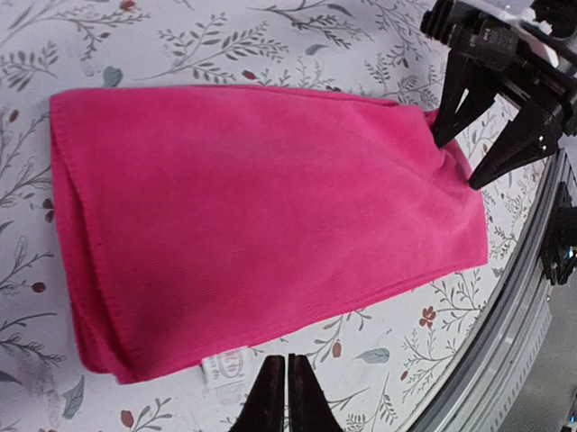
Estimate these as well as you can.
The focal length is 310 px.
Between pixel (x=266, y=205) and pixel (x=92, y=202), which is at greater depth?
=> pixel (x=266, y=205)
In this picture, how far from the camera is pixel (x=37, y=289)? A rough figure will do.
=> 0.12 m
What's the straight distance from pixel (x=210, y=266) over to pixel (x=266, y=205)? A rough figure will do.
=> 0.04 m
